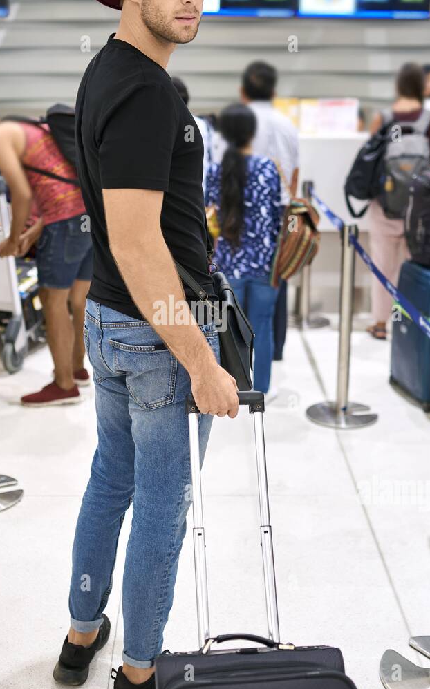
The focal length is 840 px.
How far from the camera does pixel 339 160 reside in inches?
241

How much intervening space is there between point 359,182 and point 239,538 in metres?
2.87

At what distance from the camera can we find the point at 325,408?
4.20m

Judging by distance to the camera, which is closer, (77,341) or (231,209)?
(231,209)

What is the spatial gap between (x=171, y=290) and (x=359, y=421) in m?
2.61

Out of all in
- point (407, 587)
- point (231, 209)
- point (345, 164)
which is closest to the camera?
point (407, 587)

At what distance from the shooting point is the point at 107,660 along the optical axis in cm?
232

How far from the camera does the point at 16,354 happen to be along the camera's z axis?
15.3 feet

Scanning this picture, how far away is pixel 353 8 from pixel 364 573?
5.41 meters

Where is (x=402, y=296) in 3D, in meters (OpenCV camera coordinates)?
(0.64, -0.16, 2.90)

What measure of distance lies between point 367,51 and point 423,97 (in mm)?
3008

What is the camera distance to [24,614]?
252 cm

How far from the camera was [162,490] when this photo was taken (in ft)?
6.10

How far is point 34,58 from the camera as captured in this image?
8137mm

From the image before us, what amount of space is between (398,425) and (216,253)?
3.93 ft

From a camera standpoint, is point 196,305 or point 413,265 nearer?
point 196,305

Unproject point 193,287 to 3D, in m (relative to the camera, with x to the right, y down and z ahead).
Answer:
(-0.05, -0.12, 1.76)

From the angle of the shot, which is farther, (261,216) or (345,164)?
(345,164)

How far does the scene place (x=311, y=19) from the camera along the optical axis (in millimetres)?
7593

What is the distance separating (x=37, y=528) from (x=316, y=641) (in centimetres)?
112

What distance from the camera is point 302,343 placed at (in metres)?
5.39

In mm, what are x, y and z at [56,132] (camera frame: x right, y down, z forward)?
(-723, -967, 3807)

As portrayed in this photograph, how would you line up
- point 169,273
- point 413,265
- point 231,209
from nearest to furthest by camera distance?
1. point 169,273
2. point 231,209
3. point 413,265
